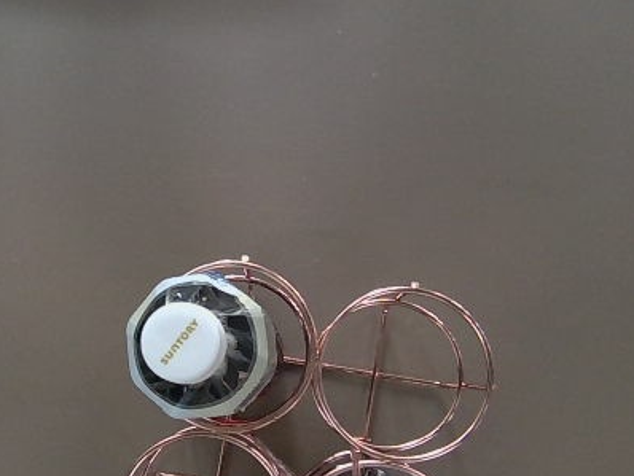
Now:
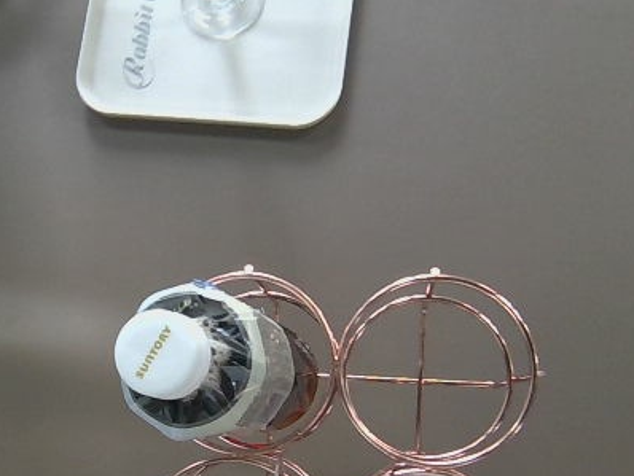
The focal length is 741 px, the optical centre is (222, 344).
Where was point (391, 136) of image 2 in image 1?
out of view
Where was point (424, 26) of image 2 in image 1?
out of view
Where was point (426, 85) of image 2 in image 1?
out of view
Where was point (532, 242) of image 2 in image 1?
out of view
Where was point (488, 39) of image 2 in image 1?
out of view
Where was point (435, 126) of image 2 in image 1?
out of view
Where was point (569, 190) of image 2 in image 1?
out of view
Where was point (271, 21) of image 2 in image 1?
out of view
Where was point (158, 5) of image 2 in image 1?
out of view
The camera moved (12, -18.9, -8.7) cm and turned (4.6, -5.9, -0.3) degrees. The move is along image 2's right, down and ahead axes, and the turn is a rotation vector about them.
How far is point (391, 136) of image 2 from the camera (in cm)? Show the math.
Same point in image 1: out of view, so can't triangulate
Depth by eye ~ 58.7 cm
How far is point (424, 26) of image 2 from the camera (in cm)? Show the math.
Same point in image 1: out of view, so can't triangulate
Depth by eye ~ 59.3 cm
